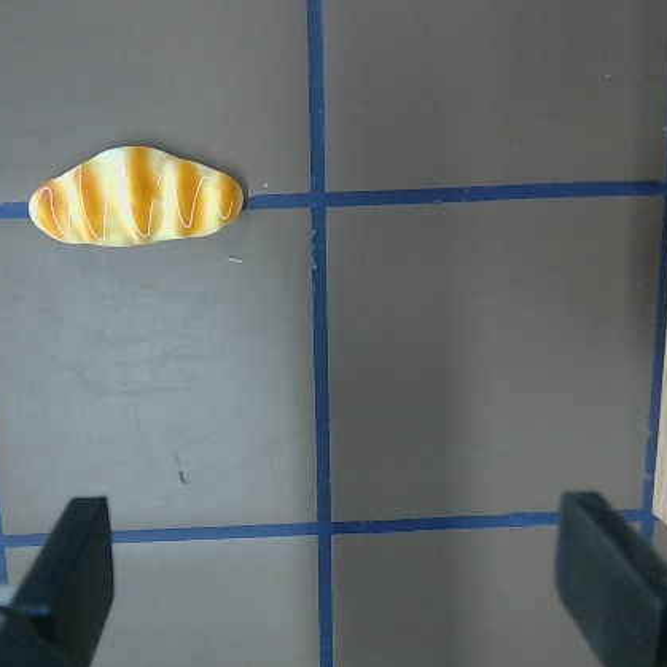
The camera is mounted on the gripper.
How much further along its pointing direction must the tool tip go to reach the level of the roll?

For the fingertips to be even with the roll, the arm must advance 32.5 centimeters.

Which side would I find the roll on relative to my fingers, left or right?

Aligning the TCP with the roll requires a shift to the left.

